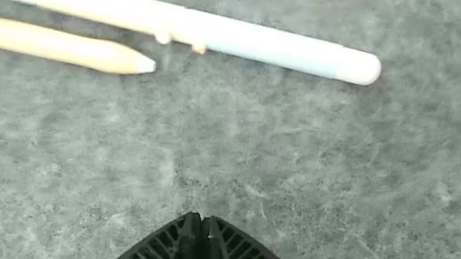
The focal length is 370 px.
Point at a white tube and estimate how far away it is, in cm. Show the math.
Position in the image: (167, 22)
Endpoints: (186, 42), (193, 10)
Span in the image = √((193 - 186)² + (42 - 10)²) = 33 px
True span ≈ 1.2 cm
Distance from the camera = focal length × true span / span in the image = 370 × 1.2 / 33 = 13.5 cm
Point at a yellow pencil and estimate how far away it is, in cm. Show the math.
Position in the image: (106, 56)
Endpoints: (52, 59), (58, 31)
Span in the image = √((58 - 52)² + (59 - 31)²) = 29 px
True span ≈ 1.1 cm
Distance from the camera = focal length × true span / span in the image = 370 × 1.1 / 29 = 14.0 cm
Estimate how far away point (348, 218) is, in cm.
13.6
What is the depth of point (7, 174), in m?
0.143
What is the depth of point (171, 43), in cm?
14.8
